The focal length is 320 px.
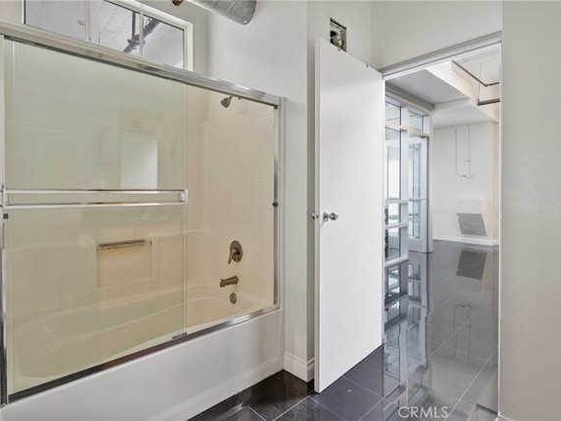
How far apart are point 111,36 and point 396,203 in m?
4.15

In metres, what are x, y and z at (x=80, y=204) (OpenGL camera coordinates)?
(-1.14, 0.04, -1.81)

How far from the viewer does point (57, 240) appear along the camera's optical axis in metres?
1.90

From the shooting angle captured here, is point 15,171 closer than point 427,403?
Yes

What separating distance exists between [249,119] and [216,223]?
864 mm

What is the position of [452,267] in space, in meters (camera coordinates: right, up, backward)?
(2.68, -0.88, -4.89)

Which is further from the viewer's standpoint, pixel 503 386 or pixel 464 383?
pixel 464 383

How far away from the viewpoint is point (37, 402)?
1.26 metres

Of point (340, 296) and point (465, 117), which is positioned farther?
point (465, 117)

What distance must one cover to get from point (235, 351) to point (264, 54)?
2.00m

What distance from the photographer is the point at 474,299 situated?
11.2 feet

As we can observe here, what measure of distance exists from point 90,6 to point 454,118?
21.0 feet

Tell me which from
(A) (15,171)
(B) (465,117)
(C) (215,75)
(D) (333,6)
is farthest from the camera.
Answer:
(B) (465,117)

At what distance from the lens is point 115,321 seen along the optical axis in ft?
6.79

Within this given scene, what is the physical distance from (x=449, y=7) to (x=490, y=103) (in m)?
4.67

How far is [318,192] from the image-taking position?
1.84 m

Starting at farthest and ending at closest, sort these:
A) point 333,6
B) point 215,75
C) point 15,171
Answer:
point 215,75, point 333,6, point 15,171

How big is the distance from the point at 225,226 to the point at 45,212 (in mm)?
1174

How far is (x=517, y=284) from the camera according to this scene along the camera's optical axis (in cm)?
152

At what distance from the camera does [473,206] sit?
22.4ft

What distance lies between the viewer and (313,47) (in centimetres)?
199

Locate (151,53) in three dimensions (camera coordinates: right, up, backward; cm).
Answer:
(-113, 138, -279)

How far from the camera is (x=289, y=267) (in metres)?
2.13
